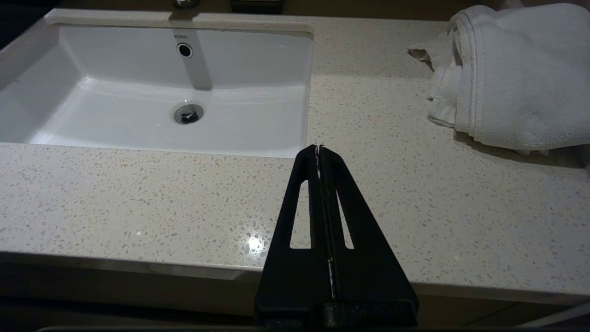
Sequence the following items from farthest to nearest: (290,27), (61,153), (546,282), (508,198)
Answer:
(290,27) → (61,153) → (508,198) → (546,282)

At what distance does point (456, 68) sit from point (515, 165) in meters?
0.11

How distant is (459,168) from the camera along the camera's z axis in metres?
0.27

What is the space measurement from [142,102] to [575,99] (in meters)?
0.64

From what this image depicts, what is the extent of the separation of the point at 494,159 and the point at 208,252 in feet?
0.86

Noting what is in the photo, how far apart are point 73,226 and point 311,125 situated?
23.6 cm

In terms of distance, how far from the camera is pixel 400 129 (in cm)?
30.6

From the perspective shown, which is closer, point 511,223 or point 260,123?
point 511,223

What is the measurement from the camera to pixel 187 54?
1.798ft

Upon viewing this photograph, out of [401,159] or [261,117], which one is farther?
[261,117]

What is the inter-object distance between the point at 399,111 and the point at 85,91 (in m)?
0.61

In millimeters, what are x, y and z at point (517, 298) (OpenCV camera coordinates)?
(154, 91, 204)

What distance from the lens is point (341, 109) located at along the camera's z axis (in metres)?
0.34

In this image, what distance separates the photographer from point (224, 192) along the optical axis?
0.841ft

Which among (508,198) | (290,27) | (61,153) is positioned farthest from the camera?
(290,27)

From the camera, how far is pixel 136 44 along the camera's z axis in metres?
0.55

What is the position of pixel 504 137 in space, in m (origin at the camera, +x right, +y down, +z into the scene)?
(0.181, -0.026, 0.257)

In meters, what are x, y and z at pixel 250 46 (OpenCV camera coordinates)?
(-0.082, -0.212, 0.522)

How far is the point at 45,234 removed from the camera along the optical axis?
23.9 centimetres

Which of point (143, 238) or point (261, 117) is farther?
point (261, 117)

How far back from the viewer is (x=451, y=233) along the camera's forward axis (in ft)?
0.74

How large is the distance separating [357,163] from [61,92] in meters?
0.59

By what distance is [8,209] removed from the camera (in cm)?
25.6
